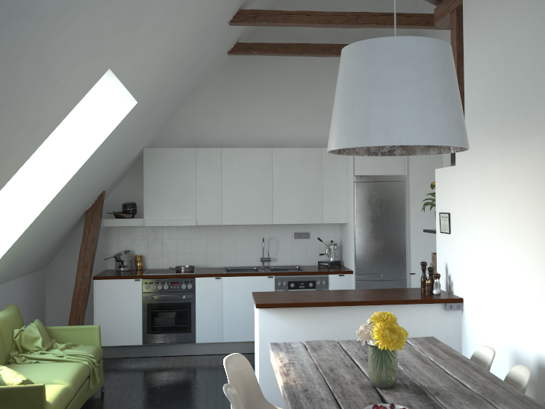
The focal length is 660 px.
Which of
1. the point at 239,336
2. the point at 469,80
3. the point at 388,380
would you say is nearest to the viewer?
the point at 388,380

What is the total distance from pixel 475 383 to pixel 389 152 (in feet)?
4.18

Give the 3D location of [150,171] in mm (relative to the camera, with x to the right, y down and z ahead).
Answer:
(-1415, -387, 7737)

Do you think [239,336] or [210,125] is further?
[210,125]

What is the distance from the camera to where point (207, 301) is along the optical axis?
7501mm

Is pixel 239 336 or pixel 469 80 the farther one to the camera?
pixel 239 336

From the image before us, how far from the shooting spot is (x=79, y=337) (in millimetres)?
6121

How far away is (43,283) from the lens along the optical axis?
8.02 metres

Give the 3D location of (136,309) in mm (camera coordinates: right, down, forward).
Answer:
(-1501, 1162, 7446)

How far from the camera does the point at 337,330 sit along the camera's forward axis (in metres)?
5.31

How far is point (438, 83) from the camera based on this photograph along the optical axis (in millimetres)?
2990

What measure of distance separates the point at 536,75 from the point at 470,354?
2308mm

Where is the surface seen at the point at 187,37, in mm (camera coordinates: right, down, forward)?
(-710, -1400, 5548)

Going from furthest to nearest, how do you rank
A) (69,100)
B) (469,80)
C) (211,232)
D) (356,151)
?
(211,232) > (469,80) > (69,100) > (356,151)

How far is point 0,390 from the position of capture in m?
4.10

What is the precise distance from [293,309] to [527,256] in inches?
74.8

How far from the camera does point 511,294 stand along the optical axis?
4435mm

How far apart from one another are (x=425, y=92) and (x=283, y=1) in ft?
18.9

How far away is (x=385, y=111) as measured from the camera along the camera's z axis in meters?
2.95

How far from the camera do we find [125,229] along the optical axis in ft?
26.8

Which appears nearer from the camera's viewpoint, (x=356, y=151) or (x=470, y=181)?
(x=356, y=151)

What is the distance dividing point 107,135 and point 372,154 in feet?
9.56

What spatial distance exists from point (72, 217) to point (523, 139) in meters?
4.79
